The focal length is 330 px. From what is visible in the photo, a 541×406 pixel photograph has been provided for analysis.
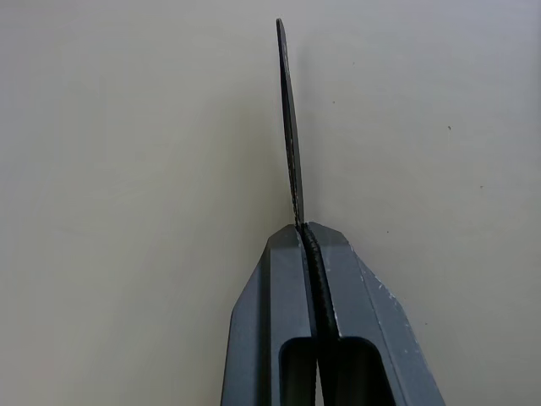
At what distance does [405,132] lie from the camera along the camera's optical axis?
0.102 meters

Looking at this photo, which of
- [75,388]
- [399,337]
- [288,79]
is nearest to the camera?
[399,337]

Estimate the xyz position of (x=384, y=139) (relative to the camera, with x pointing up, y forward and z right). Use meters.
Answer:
(0.019, 0.101, 0.035)

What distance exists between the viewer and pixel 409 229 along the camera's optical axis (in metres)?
0.090

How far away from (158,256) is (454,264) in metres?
0.080

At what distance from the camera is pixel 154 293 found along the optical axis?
90mm

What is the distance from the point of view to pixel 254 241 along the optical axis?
0.092 m

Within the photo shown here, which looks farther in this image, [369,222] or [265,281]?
[369,222]

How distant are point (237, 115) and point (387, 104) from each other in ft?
0.158

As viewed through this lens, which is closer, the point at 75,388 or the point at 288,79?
the point at 75,388

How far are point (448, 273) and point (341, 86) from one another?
0.065 m

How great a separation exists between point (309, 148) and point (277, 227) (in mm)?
27

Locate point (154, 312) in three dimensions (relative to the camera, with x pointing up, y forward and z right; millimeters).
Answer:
(-29, 87, -30)

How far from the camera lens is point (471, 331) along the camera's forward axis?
7.9 cm

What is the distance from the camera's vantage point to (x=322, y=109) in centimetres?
10.6

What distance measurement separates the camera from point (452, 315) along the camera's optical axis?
81 millimetres

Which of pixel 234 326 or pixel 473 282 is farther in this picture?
pixel 473 282

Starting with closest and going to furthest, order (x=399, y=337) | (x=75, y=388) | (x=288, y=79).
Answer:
(x=399, y=337)
(x=75, y=388)
(x=288, y=79)

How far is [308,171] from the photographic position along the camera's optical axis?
0.324 ft

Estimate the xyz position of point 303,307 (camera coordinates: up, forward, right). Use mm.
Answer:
(-20, 63, 6)

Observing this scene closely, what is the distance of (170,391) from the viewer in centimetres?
7.6

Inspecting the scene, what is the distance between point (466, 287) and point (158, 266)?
0.268 feet
